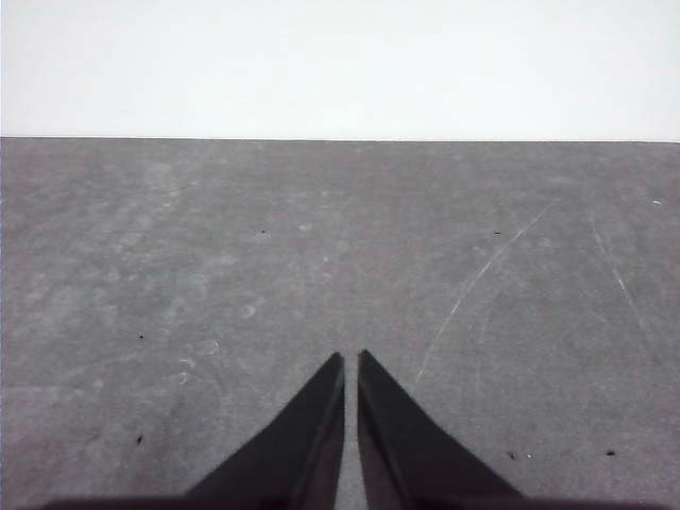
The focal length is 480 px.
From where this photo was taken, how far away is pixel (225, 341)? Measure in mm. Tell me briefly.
Pixel (225, 341) has a depth from the camera of 328 mm.
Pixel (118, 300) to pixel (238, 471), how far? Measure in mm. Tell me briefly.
The 3D distance between pixel (118, 300) and pixel (238, 471) comes to 336 mm.
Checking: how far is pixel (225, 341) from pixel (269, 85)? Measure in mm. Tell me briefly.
The estimated distance from pixel (269, 85) to pixel (225, 341) is 471 mm.
